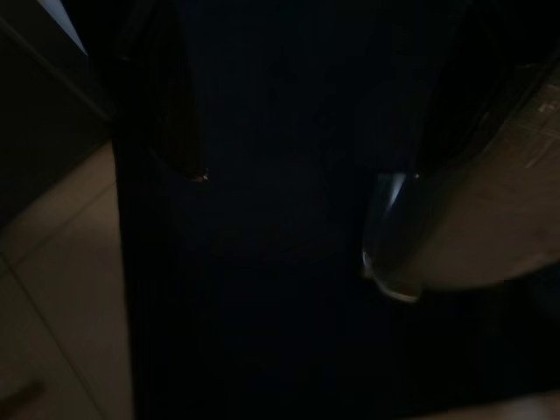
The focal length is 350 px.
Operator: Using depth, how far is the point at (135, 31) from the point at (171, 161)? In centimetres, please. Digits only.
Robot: 3.8
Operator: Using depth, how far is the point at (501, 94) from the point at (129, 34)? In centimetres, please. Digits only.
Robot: 7.7
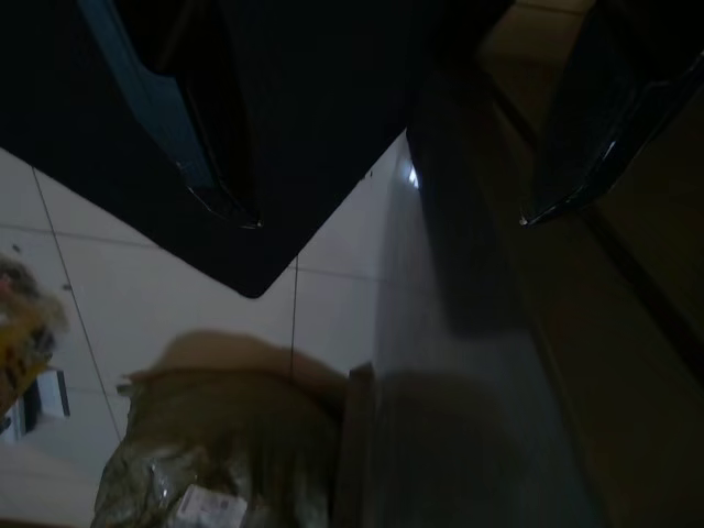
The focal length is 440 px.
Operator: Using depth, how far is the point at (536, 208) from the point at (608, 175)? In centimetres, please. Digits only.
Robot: 2.7
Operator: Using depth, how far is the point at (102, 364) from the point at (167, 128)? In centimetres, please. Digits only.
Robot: 126.6
